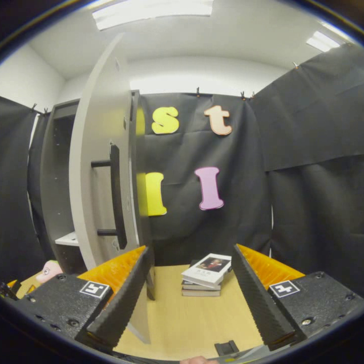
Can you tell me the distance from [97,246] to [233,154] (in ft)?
3.296

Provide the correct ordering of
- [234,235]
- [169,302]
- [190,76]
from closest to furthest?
1. [169,302]
2. [234,235]
3. [190,76]

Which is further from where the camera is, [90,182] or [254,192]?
[254,192]

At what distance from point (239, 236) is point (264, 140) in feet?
2.491

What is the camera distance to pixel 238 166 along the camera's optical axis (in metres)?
1.018

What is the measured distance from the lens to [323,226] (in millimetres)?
560

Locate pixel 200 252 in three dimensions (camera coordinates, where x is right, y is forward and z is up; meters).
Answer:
(0.118, 0.971, -0.524)

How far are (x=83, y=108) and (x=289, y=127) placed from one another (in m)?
0.982

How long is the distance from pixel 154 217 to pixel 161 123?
28.07 inches

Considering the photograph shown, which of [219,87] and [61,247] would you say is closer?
[61,247]

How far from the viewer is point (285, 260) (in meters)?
0.799

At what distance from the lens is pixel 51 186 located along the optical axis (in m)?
0.462

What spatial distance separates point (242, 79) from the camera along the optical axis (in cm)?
114.4

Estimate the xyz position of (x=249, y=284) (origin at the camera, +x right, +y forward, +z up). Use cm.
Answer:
(4.6, 8.5, -8.2)

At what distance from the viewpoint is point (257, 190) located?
3.243 feet

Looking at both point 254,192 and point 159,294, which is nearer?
point 159,294

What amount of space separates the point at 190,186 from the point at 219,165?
0.786ft

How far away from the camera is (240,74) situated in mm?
1156

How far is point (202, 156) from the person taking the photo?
3.391 ft

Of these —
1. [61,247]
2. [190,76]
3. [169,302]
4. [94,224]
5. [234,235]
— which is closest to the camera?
[94,224]

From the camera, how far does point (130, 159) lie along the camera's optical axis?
497mm

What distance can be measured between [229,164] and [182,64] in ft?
4.090

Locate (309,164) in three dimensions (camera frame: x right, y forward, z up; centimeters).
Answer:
(65.8, 64.8, 10.6)
